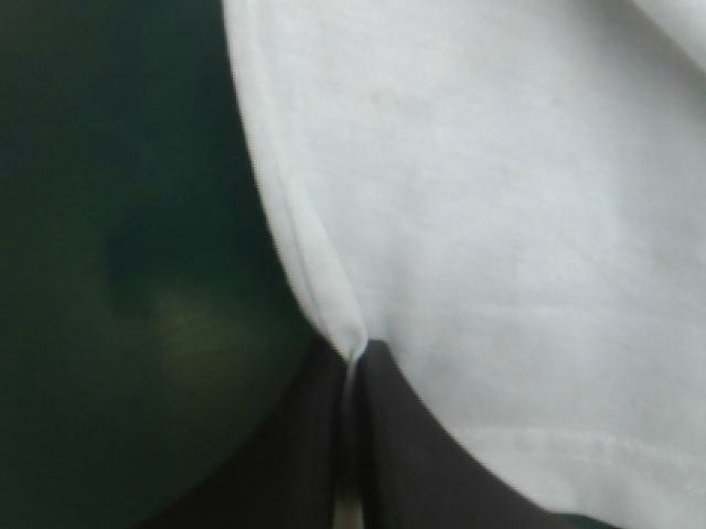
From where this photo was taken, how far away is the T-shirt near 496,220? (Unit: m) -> Close to 0.112 m.
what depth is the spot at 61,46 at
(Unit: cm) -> Roughly 9.7 cm.
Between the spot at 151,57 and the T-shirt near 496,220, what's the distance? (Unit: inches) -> Roughly 2.9 in in a straight line.
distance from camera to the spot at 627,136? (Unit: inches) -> About 4.4 in from the camera.
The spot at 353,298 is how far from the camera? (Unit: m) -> About 0.114 m.
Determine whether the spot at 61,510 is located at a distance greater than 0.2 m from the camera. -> Nope.
